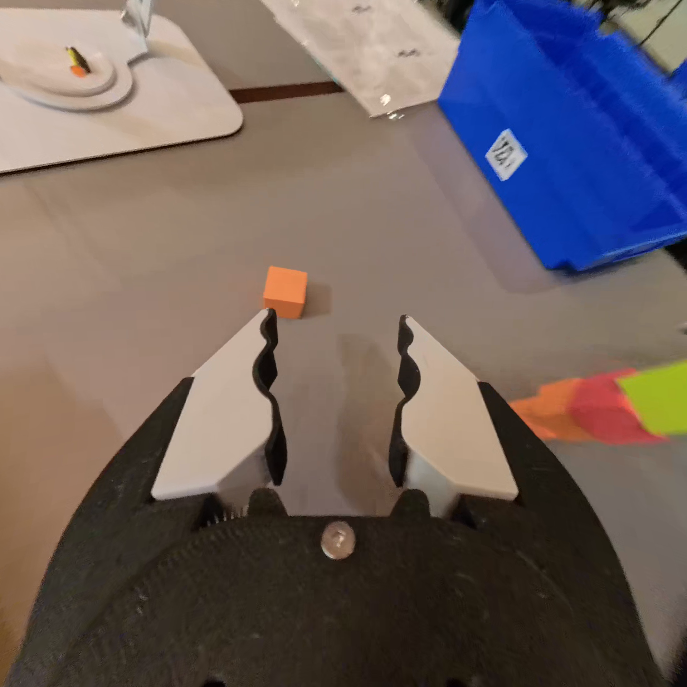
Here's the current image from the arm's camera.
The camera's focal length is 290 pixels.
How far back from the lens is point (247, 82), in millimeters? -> 292 mm
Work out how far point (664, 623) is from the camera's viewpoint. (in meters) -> 0.206 m
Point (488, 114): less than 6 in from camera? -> no
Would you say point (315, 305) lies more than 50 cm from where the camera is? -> no
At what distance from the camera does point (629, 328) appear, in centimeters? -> 31.7 cm
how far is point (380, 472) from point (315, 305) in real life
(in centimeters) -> 12.8 cm
